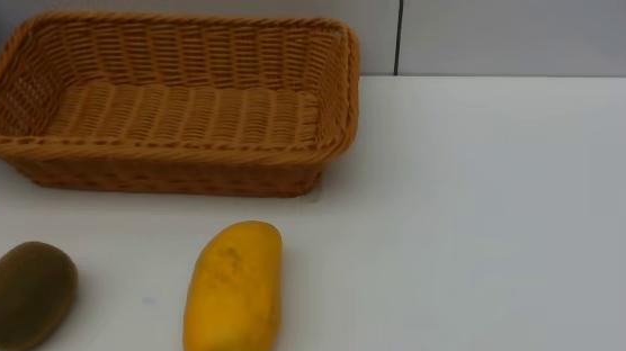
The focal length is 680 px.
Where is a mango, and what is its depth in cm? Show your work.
Position in the image: (233, 298)
Endpoints: (187, 299), (280, 301)
Size in the image = sqrt((280 - 187)^2 + (301 - 299)^2) = 93 px
True size ≈ 5.8 cm
Distance = focal length * true size / size in the image = 680 * 5.8 / 93 = 42.4 cm
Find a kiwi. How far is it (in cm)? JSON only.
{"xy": [24, 296], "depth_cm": 42.8}
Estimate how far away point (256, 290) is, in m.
0.416
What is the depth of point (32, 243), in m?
0.459
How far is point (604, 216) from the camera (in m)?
0.517
